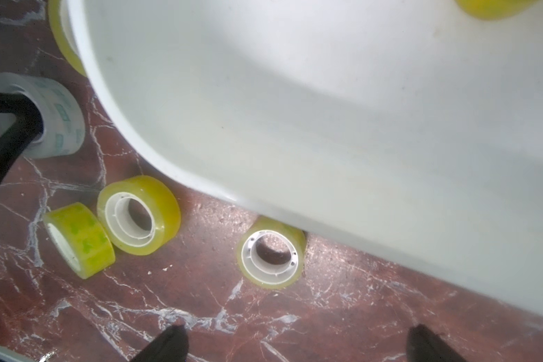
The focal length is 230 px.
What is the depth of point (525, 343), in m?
0.15
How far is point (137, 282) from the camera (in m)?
0.19
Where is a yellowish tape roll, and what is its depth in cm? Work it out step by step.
Pixel: (137, 240)
Edge pixels: (106, 231), (173, 196)
Size in the image = √((173 − 106)² + (231 − 196)²) = 76 px
Physical size ≈ 4.9 cm
Depth = focal length × physical size / size in the image = 230 × 4.9 / 76 = 14.8 cm
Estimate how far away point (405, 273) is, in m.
0.15
